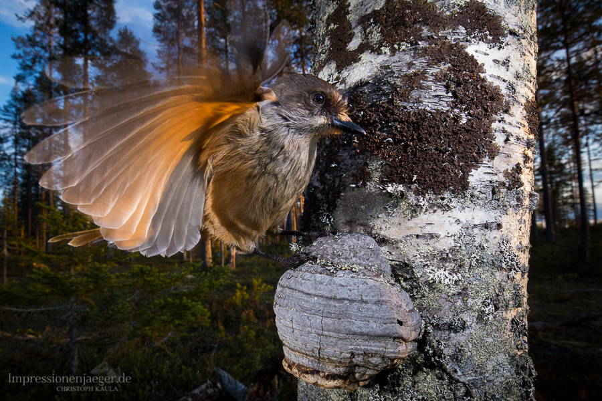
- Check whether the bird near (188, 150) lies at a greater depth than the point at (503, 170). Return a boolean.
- True
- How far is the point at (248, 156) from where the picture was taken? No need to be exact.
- About 32 centimeters.
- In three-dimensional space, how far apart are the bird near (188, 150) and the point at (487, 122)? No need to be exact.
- About 26 centimeters.
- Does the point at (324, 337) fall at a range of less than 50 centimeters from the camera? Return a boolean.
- True
